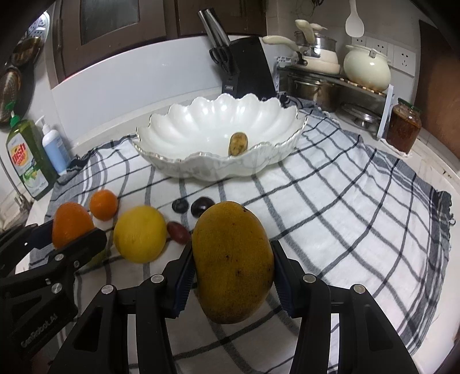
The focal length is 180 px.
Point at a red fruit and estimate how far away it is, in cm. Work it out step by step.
Location: (178, 232)
Edge pixels: (173, 241), (182, 225)
Span in pixels = sqrt((182 - 173)^2 + (241 - 225)^2) = 18 px
True span: about 1.9 cm
Depth = focal length * true span / span in pixels = 180 * 1.9 / 18 = 19.0 cm
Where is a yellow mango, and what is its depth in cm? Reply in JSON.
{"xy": [233, 267], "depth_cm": 8.7}
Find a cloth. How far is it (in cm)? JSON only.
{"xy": [359, 201], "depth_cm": 20.8}
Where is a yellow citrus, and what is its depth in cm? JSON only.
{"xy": [140, 238], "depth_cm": 13.8}
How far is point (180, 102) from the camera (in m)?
0.465
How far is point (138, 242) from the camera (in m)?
0.137
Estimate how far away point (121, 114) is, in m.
0.401
